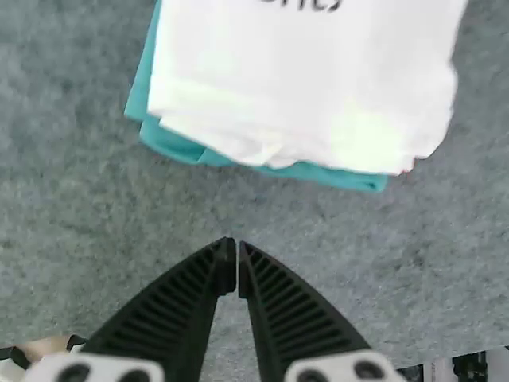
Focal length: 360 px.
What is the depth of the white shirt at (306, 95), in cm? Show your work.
Actual size ≈ 15.8 cm
Opposite edges: (129, 95), (454, 95)
Apparent size = 454 - 129 = 325 px
Depth = focal length * actual size / apparent size = 360 * 15.8 / 325 = 17.5 cm
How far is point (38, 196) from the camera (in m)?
0.23
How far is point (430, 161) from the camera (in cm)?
25.4
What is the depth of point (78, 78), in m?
0.21
